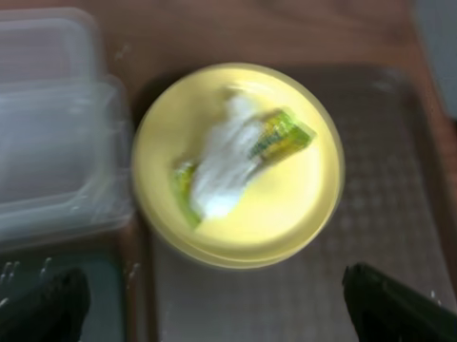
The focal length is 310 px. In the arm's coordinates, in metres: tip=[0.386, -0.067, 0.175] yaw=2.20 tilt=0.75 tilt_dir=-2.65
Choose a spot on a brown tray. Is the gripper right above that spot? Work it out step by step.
Brown tray: at (276, 303)
Going straight down, the gripper lands at: (187, 268)
Offset right in the picture ≈ 0.078 m
Offset up in the picture ≈ -0.030 m
Picture right, in the arm's axes = (cos(yaw), sin(yaw)) = (cos(2.20), sin(2.20)) = (-0.589, 0.808)
Picture up, in the arm's axes = (-sin(yaw), cos(yaw)) = (-0.808, -0.589)
Move = offset right × picture right + offset up × picture up = 0.078 × (-0.589, 0.808) + (-0.030) × (-0.808, -0.589) = (-0.022, 0.081) m
Target = tip + move = (0.386, -0.067) + (-0.022, 0.081) = (0.364, 0.014) m
Length of the move = √((-0.022)² + 0.081²) = 0.084 m
Lined up (within 0.02 m)? 0.084 ≥ 0.02, so no
